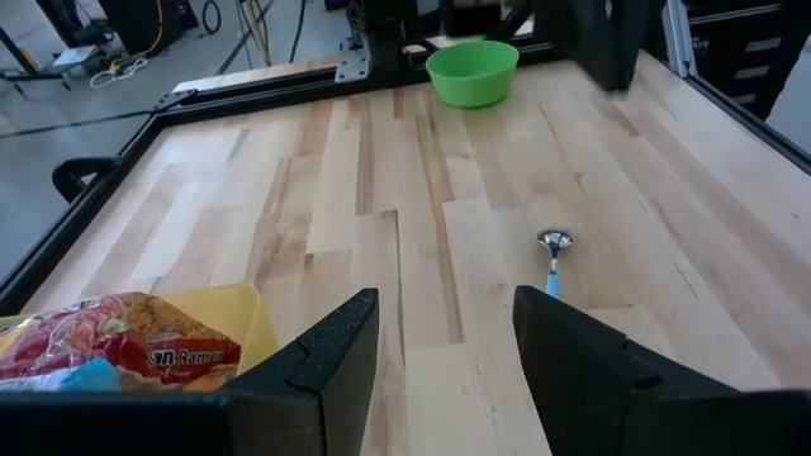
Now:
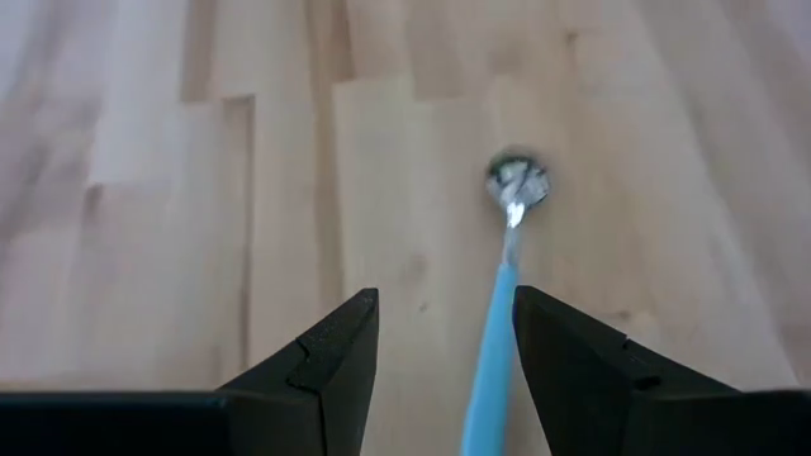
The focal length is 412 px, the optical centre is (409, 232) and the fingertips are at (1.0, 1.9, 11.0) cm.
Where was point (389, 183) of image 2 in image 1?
[479, 247]
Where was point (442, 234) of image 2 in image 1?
[513, 270]
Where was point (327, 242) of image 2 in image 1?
[446, 278]
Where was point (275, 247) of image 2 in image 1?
[415, 282]
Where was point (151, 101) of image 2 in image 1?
[339, 214]
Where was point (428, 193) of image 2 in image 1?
[503, 251]
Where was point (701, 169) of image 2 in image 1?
[667, 235]
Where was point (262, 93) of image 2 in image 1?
[402, 208]
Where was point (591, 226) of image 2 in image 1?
[602, 263]
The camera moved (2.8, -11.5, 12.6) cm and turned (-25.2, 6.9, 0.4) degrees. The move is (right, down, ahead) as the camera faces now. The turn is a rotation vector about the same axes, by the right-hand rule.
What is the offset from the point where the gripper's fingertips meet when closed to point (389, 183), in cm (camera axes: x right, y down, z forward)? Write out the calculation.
In image 1: (479, 247)
Lens distortion: small
Without the rotation = (479, 247) rotated by (25.2, -6.9, -0.4) degrees = (431, 57)
Shift in y = 57 - 183 = -126 px
Pixels from centre = 57 - 232 = -175 px
Depth = (focal length * move down - pixels from centre * move ahead) / shift = (412 * (-11.5) - (-175) * 12.6) / (-126) = (-4738 - (-2205)) / (-126) = -2533 / (-126) = 20.1 cm
Right of the camera = (x - centre x) * depth / focal length = (389 - 409) * 20.1 / 412 = -1.0 cm
Down from the camera = (y - centre y) * depth / focal length = (183 - 232) * 20.1 / 412 = -2.4 cm
From the fingertips = (right, down, depth) - fingertips = (-1.0, -2.4, 20.1) - (1.0, 1.9, 11.0) = (-2.0, -4.3, 9.1) cm
Would the fingertips close on that exact spot? no
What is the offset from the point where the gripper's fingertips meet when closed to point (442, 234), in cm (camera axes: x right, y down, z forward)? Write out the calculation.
In image 1: (513, 270)
Lens distortion: small
Without the rotation = (513, 270) rotated by (25.2, -6.9, -0.4) degrees = (465, 83)
Shift in y = 83 - 234 = -151 px
Pixels from centre = 83 - 232 = -149 px
Depth = (focal length * move down - pixels from centre * move ahead) / shift = (412 * (-11.5) - (-149) * 12.6) / (-151) = (-4738 - (-1877.4)) / (-151) = -2860.6 / (-151) = 18.9 cm
Right of the camera = (x - centre x) * depth / focal length = (442 - 409) * 18.9 / 412 = 1.5 cm
Down from the camera = (y - centre y) * depth / focal length = (234 - 232) * 18.9 / 412 = 0.1 cm
From the fingertips = (right, down, depth) - fingertips = (1.5, 0.1, 18.9) - (1.0, 1.9, 11.0) = (0.5, -1.8, 7.9) cm
Would the fingertips close on that exact spot? no
